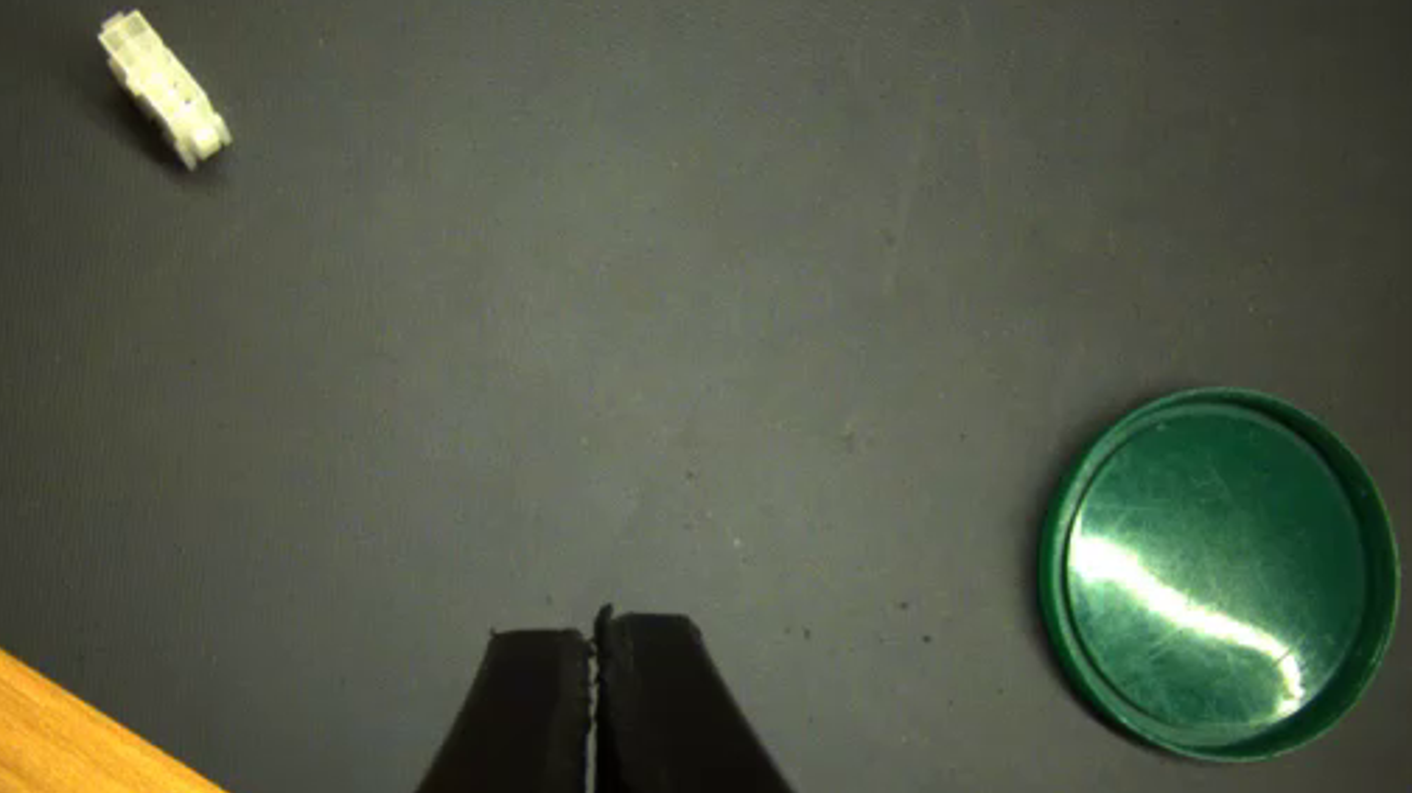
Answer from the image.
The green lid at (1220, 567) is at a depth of 38.1 centimetres.
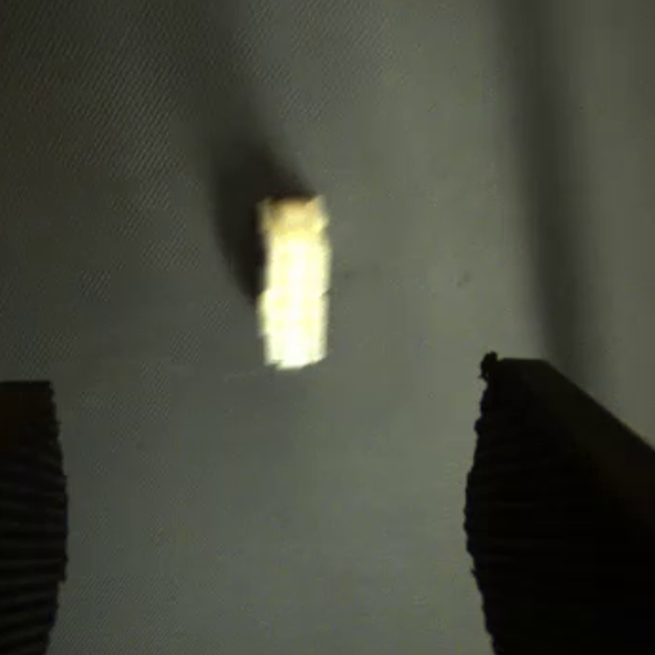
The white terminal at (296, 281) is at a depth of 24.1 centimetres.
